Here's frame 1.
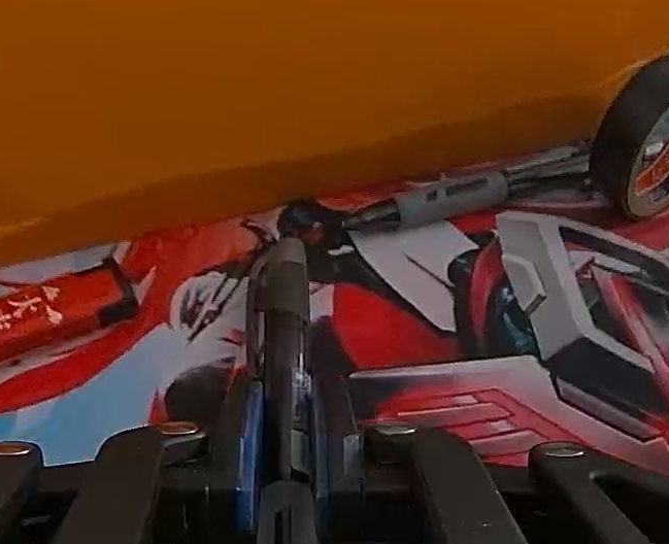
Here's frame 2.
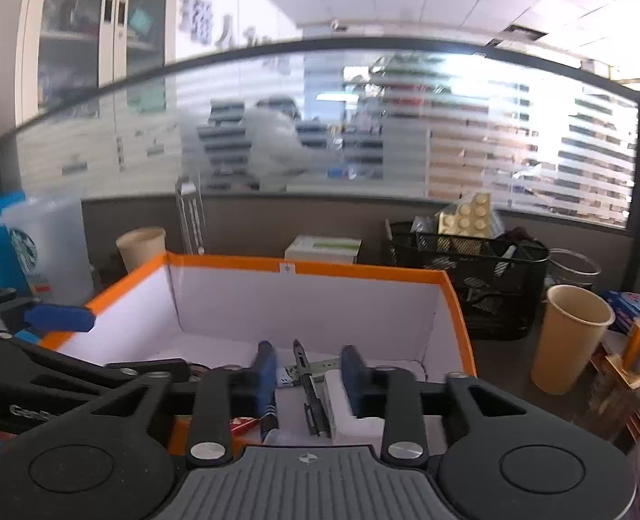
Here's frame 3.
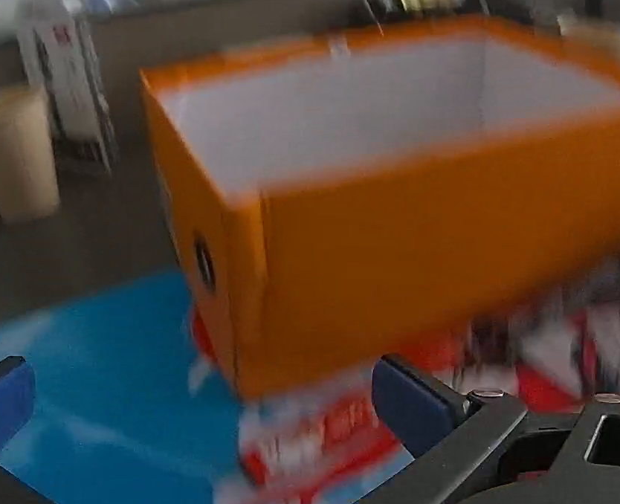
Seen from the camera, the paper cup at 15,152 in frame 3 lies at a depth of 36.5 cm.
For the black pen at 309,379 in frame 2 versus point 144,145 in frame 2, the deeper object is point 144,145 in frame 2.
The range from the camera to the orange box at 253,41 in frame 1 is 19.3 cm.
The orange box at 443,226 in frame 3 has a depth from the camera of 22.7 cm.
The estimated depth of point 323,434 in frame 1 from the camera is 11.3 cm.
